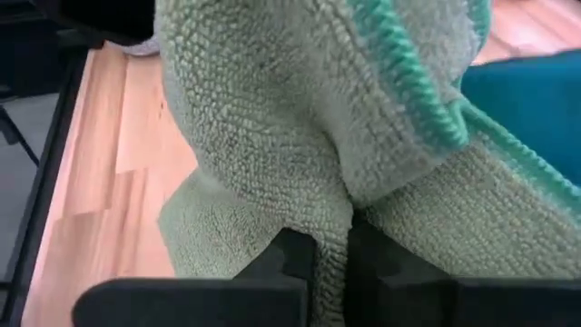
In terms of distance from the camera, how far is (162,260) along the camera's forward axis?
22.3 cm

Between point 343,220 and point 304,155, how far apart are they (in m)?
0.020

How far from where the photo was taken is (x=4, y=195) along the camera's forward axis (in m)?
0.253

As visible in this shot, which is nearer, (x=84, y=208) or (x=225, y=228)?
(x=225, y=228)

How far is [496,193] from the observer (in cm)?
7.1

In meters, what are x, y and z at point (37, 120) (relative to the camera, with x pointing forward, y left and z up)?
(0.302, 0.264, 0.047)

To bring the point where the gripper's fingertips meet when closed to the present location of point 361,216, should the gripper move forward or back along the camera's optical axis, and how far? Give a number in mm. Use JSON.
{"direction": "back", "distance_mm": 23}

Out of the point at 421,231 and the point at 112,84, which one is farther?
the point at 112,84

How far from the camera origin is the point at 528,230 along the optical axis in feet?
0.224

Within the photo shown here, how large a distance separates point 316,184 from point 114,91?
13.14 inches

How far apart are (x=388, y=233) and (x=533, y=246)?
1.27 inches

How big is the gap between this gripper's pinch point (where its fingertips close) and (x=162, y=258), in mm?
167

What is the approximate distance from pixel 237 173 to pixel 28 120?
0.349 meters

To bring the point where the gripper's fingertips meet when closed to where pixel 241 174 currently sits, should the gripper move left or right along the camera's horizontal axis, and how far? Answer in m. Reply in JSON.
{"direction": "left", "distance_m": 0.024}

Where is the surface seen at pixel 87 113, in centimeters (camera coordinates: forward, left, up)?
(30.6, 21.5, 5.4)

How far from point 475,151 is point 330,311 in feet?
0.181

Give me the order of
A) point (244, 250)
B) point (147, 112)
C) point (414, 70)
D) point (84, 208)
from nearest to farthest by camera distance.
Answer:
point (414, 70) < point (244, 250) < point (84, 208) < point (147, 112)

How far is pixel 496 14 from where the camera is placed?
413 millimetres

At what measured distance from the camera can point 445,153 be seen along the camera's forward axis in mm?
69

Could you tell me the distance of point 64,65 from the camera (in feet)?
1.145

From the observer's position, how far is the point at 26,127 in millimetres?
297

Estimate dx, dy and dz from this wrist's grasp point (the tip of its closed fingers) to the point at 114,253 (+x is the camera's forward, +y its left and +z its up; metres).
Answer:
(0.116, 0.147, -0.049)

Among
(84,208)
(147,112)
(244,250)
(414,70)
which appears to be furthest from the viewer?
(147,112)

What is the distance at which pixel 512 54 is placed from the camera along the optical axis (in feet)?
1.194

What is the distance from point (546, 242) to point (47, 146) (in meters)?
0.367

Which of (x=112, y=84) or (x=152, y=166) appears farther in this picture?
(x=112, y=84)

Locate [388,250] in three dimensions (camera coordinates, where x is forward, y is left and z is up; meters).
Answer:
(0.070, -0.023, -0.020)
